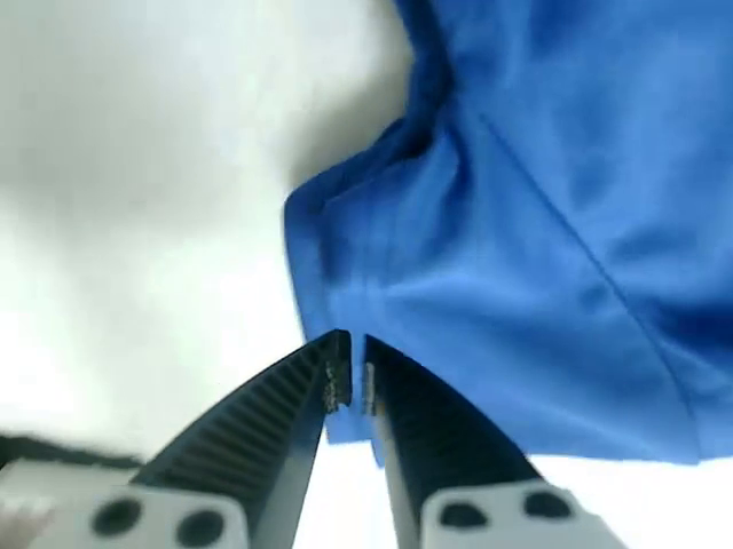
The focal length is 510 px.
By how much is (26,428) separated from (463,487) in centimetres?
18.0

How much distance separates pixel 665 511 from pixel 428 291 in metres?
0.136

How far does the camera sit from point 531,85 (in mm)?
125

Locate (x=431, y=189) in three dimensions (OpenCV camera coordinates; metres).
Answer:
(0.014, -0.022, 0.133)

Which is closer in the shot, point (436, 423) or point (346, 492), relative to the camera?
point (436, 423)

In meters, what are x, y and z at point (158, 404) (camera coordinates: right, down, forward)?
(-0.077, 0.045, 0.182)

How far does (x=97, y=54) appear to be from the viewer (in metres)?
0.130

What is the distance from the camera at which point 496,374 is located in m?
0.158

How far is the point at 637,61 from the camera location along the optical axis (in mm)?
122

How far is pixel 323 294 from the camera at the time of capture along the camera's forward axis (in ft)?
0.481

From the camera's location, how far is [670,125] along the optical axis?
130 mm

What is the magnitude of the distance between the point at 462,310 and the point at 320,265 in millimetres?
43

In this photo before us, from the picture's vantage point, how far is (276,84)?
132 millimetres

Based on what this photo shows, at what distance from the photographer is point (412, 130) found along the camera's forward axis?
132 mm

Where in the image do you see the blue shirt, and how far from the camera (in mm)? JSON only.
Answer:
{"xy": [538, 297], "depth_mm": 149}

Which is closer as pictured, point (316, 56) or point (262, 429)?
point (262, 429)

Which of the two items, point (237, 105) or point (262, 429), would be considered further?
point (237, 105)

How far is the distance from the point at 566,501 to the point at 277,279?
105 millimetres
